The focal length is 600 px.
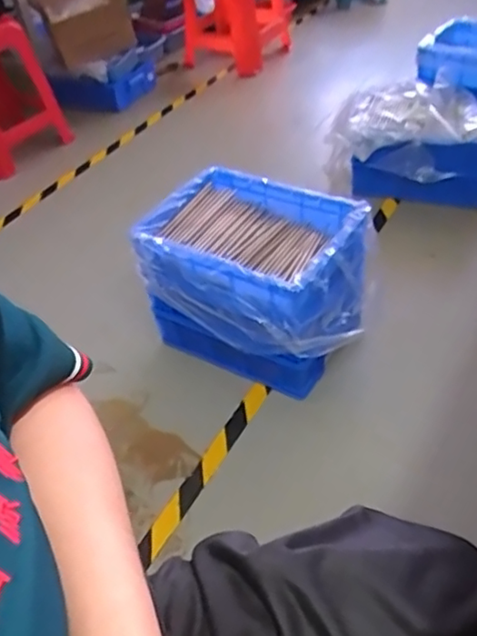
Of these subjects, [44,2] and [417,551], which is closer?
[417,551]

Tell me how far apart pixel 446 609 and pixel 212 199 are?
1.032 meters

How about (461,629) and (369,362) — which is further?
(369,362)

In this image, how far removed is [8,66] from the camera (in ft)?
6.108

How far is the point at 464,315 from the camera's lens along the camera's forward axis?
4.409 ft

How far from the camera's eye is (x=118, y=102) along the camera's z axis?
6.942 ft

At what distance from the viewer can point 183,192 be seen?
128.0 cm

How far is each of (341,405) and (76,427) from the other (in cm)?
108.8

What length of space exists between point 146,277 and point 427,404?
2.165 ft

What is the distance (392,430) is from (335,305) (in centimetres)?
33.2

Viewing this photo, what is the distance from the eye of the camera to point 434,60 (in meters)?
1.531

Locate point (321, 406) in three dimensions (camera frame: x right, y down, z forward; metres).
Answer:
(0.189, 0.201, 1.356)

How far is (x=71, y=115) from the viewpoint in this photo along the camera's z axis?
2.135 m

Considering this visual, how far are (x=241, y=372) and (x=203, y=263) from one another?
0.292m

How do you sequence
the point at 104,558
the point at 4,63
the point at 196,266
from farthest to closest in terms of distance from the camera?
the point at 4,63 > the point at 196,266 > the point at 104,558

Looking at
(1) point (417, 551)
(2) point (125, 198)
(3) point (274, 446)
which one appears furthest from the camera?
(2) point (125, 198)

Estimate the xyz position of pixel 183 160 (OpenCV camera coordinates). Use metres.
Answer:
(-0.201, -0.580, 2.226)

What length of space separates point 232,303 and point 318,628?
0.778 m

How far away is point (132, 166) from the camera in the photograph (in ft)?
7.151

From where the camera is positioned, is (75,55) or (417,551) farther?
(75,55)

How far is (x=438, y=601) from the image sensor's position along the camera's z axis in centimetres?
42.6

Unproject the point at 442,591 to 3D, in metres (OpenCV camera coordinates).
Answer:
(0.149, 0.200, 0.431)

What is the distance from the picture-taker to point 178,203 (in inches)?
50.14
